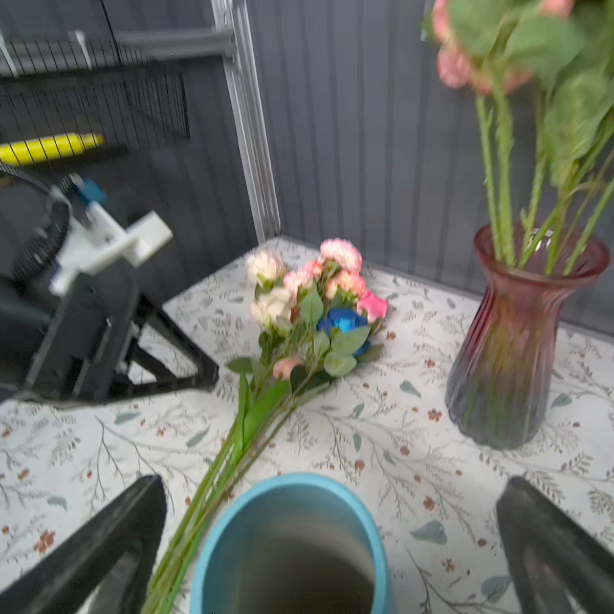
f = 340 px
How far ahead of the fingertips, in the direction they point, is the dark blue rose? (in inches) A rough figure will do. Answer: about 14 inches
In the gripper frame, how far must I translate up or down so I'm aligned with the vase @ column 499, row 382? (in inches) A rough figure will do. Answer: down: 5 inches
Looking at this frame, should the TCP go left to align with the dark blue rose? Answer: no
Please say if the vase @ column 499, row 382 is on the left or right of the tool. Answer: right
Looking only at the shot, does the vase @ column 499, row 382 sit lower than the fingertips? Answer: no
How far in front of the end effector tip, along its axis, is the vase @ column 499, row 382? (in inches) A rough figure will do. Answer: about 8 inches
